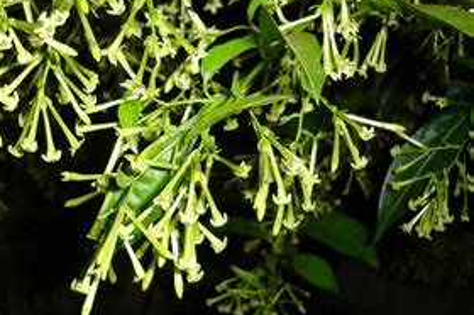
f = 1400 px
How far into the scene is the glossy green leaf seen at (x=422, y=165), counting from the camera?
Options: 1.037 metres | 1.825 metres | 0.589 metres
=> 1.037 metres
